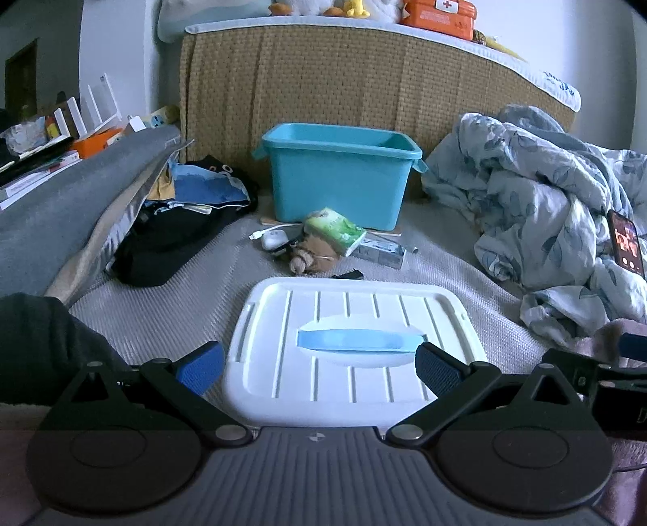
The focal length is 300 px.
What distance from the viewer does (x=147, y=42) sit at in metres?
0.530

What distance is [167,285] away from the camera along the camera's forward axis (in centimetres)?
37.4

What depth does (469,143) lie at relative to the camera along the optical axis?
19.35 inches

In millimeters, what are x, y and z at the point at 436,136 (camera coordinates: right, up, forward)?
(291, 334, 658)

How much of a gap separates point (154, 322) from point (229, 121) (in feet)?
1.729

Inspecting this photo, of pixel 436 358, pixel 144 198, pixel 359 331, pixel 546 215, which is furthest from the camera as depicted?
pixel 144 198

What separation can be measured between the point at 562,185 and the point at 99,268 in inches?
28.42

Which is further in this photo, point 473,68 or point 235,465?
point 473,68

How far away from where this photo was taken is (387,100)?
24.49 inches

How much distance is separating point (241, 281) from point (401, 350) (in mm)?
223

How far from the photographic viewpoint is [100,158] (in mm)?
372

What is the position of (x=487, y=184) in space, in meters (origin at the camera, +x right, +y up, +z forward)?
(0.314, 0.162, 0.486)

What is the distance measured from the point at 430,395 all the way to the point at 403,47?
718mm

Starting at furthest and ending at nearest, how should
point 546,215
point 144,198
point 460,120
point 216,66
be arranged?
point 216,66, point 460,120, point 144,198, point 546,215

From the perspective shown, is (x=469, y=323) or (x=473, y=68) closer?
(x=469, y=323)

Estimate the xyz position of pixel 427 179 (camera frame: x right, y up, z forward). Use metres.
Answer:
(0.238, 0.201, 0.618)

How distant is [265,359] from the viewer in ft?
0.894

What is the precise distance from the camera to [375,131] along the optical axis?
56.2 centimetres

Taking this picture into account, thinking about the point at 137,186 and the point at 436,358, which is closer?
the point at 436,358

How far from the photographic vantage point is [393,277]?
0.420 m

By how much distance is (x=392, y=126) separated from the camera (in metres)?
0.651

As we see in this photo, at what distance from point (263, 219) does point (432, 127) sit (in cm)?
47.2

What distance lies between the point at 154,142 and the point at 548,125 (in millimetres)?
809
